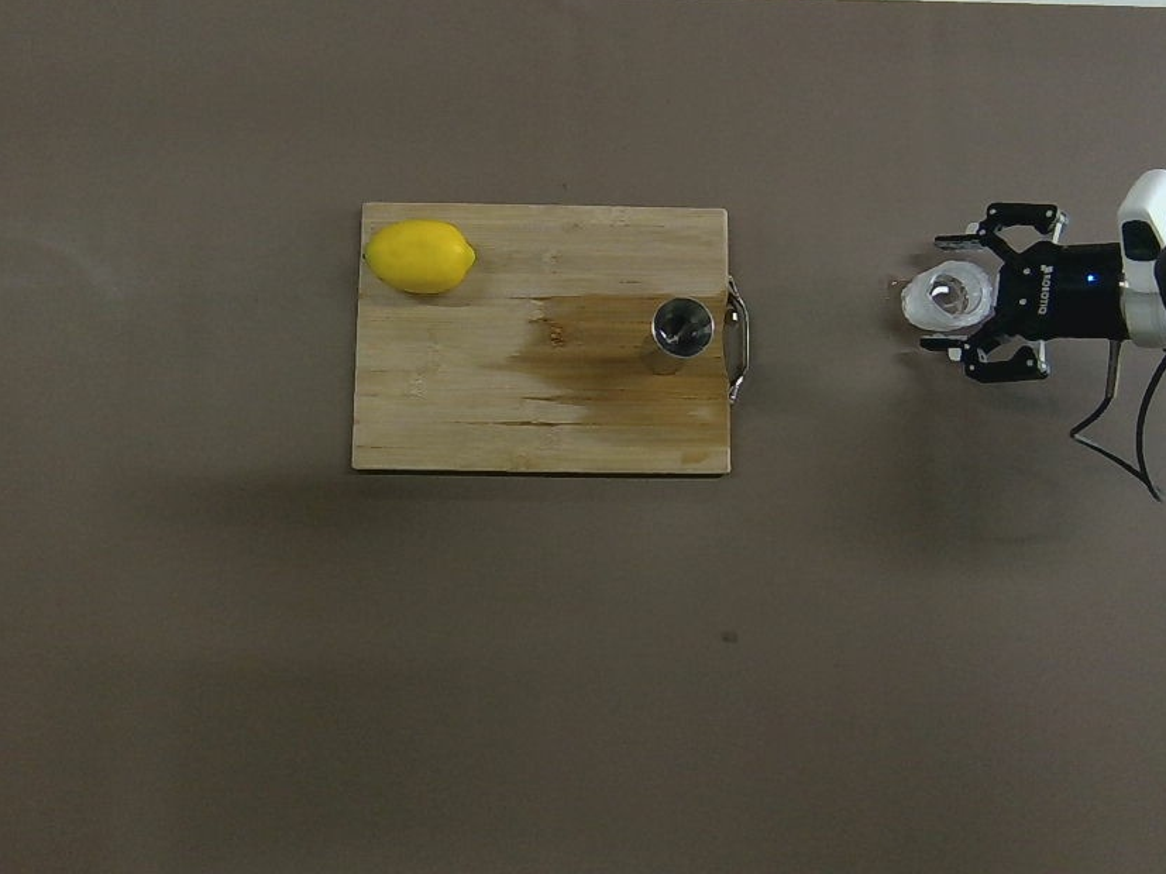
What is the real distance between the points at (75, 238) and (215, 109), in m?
0.175
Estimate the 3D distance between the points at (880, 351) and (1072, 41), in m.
0.364
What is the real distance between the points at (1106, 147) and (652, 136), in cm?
43.4
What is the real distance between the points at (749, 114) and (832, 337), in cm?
22.8
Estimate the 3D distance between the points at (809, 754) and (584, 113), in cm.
61.7
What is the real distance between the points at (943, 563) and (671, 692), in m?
0.268
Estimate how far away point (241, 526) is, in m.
0.857
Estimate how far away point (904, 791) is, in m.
0.834
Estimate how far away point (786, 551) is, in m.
0.861
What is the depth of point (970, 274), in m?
0.849
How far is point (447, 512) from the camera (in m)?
0.861
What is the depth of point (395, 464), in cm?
85.6
